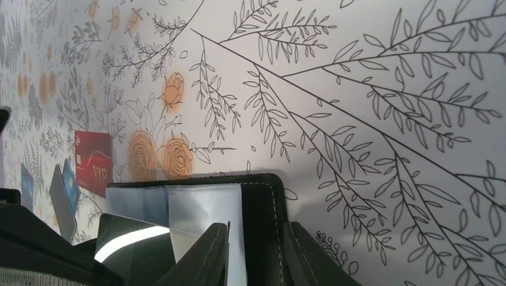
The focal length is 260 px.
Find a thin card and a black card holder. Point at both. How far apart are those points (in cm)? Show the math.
Thin card: at (93, 163), depth ≈ 22.2 cm
Black card holder: at (262, 190), depth ≈ 10.0 cm
Gap across the image ≈ 14.3 cm
Depth gap = 22.2 − 10.0 = 12.2 cm
Straight-line distance = √(gap across the image² + depth gap²) = √(14.3² + 12.2²) = 18.8 cm
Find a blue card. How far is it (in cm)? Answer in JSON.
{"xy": [73, 190], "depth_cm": 26.1}
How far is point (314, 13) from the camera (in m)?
0.088
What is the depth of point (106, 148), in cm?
20.4
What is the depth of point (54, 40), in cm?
28.5
